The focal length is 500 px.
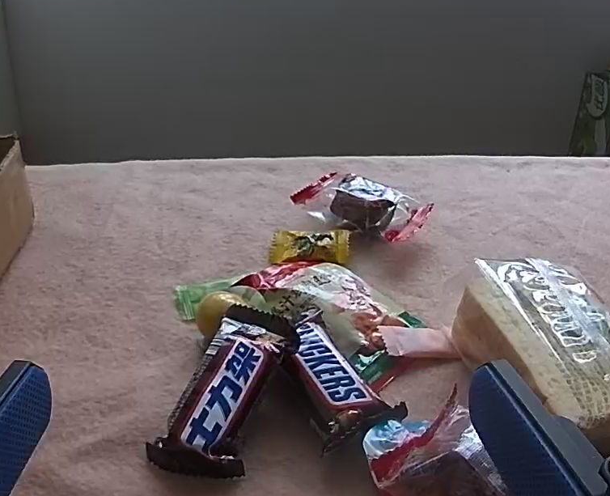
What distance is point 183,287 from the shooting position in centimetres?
27.7

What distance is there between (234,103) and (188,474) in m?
0.725

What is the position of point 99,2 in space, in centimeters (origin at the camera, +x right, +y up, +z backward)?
(-32.5, 39.4, -68.2)

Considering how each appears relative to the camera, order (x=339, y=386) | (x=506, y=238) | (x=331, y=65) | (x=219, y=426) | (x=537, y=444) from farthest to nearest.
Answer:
(x=331, y=65) → (x=506, y=238) → (x=339, y=386) → (x=219, y=426) → (x=537, y=444)

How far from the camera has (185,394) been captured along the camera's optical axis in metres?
0.191

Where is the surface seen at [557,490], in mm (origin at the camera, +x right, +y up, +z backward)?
(44, -42, -71)

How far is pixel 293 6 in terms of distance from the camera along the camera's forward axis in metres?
0.743

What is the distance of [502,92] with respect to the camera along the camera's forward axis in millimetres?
887

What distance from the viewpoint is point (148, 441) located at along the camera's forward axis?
191mm

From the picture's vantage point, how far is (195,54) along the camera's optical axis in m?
0.761

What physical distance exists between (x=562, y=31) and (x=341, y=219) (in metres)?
0.804

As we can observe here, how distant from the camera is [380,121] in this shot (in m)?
0.882

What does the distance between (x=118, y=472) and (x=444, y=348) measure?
0.165 meters

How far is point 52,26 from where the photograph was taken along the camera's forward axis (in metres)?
0.686

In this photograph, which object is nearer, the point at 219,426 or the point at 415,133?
the point at 219,426

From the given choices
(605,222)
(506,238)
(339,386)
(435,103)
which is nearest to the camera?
(339,386)

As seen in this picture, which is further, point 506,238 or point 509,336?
point 506,238

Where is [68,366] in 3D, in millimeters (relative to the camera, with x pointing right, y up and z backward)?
(-115, -60, -220)

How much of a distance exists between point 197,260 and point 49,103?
645 mm

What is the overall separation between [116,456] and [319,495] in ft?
0.274

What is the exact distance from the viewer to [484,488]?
0.489 feet

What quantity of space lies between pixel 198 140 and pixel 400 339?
685mm

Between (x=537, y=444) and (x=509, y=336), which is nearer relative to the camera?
(x=537, y=444)
